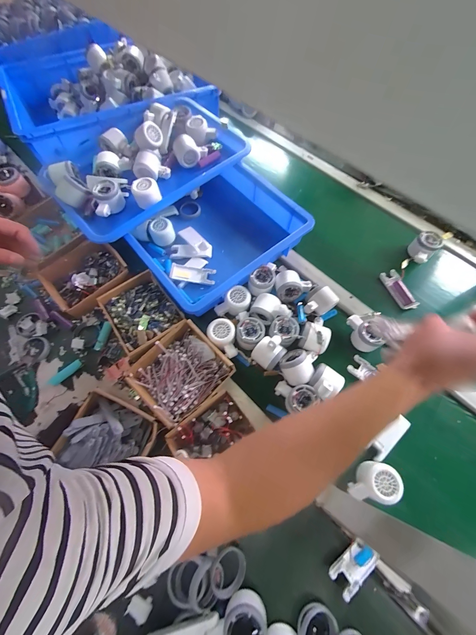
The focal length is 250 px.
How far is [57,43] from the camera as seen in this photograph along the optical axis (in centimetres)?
89.8

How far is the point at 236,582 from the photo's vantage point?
1.293 feet

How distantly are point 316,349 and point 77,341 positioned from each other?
51.5cm

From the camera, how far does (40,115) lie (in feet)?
2.99

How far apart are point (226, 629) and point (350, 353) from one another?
48.0 centimetres

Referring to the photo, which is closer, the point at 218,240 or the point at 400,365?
the point at 400,365

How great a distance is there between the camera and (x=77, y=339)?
55.9 cm

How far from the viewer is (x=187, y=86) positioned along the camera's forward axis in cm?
81.1

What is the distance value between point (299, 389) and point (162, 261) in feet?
1.45

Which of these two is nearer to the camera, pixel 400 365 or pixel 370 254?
pixel 400 365

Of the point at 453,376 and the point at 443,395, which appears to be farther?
the point at 443,395

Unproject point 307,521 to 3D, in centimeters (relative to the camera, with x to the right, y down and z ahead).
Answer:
(11.6, 34.3, 42.8)

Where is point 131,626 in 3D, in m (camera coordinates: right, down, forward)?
(-0.156, 0.450, 0.371)

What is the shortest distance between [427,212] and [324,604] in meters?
0.90

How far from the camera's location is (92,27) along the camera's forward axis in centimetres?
89.3

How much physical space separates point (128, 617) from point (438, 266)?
921mm

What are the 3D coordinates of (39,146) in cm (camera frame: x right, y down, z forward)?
(-55.5, -47.8, 71.2)

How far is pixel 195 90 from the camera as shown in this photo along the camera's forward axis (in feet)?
2.60

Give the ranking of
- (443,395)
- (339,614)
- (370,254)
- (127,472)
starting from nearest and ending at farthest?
1. (127,472)
2. (339,614)
3. (443,395)
4. (370,254)

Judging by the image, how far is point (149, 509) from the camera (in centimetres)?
20.8

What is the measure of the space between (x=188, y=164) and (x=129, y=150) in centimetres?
16.5

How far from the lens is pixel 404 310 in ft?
1.98

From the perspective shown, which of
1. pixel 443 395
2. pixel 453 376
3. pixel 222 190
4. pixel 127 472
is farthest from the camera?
pixel 222 190
